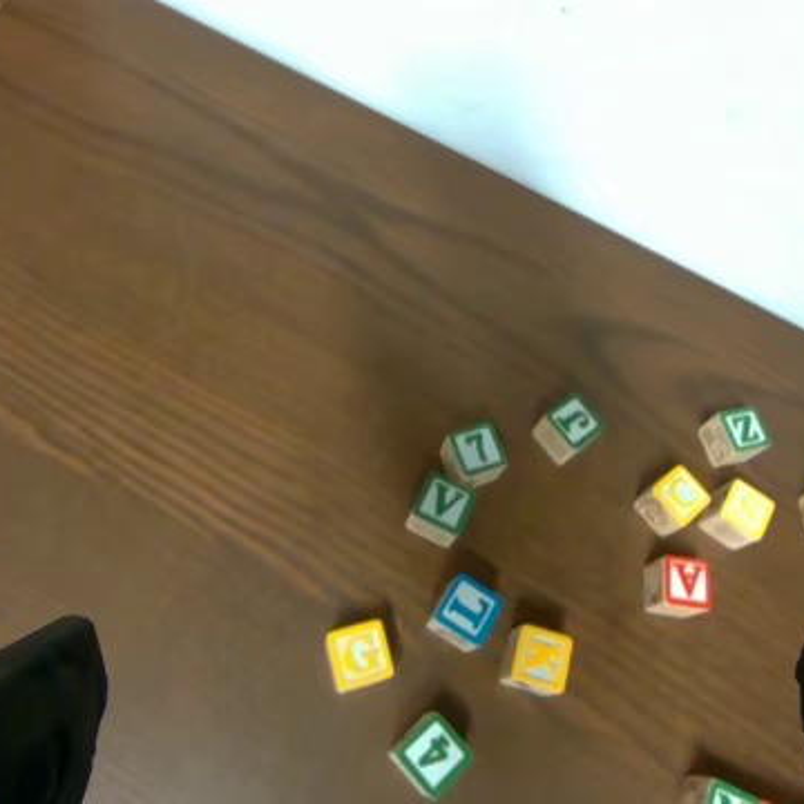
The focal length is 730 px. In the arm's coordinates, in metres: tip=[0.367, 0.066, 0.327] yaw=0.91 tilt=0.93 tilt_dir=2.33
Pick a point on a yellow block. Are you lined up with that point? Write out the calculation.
Yellow block: pixel (749, 505)
Spot straight below the gripper: (316, 732)
Gap right in the picture: about 0.258 m
Gap up in the picture: about 0.134 m
Picture right, in the arm's axes = (cos(yaw), sin(yaw)) = (cos(0.91), sin(0.91)) = (0.614, 0.790)
Picture up, in the arm's axes = (-sin(yaw), cos(yaw)) = (-0.790, 0.614)
Move = gap right * picture right + gap up * picture up = 0.258 * (0.614, 0.790) + 0.134 * (-0.790, 0.614) = (0.053, 0.286) m
New position = tip + move = (0.367, 0.066) + (0.053, 0.286) = (0.420, 0.352) m
Length of the move = sqrt(0.053^2 + 0.286^2) = 0.291 m
Lined up (within 0.02 m)? 0.291 >= 0.02, so no
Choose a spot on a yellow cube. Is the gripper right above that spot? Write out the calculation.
Yellow cube: pixel (358, 646)
Spot straight below the gripper: (316, 732)
Gap right in the picture: about 0.017 m
Gap up in the picture: about 0.041 m
Picture right, in the arm's axes = (cos(yaw), sin(yaw)) = (cos(0.91), sin(0.91)) = (0.614, 0.790)
Picture up, in the arm's axes = (-sin(yaw), cos(yaw)) = (-0.790, 0.614)
Move = gap right * picture right + gap up * picture up = 0.017 * (0.614, 0.790) + 0.041 * (-0.790, 0.614) = (-0.022, 0.039) m
New position = tip + move = (0.367, 0.066) + (-0.022, 0.039) = (0.345, 0.105) m
Length of the move = sqrt((-0.022)^2 + 0.039^2) = 0.045 m
Lined up (within 0.02 m)? 0.045 >= 0.02, so no
